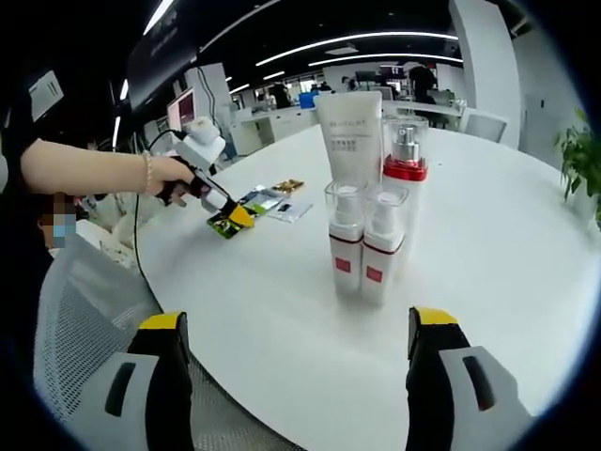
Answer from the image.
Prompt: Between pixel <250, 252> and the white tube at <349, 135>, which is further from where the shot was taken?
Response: pixel <250, 252>

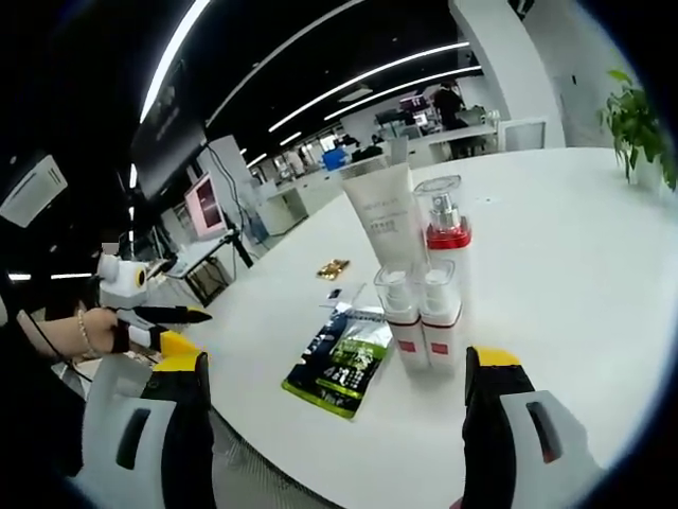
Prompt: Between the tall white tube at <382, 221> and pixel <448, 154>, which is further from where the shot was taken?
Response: pixel <448, 154>

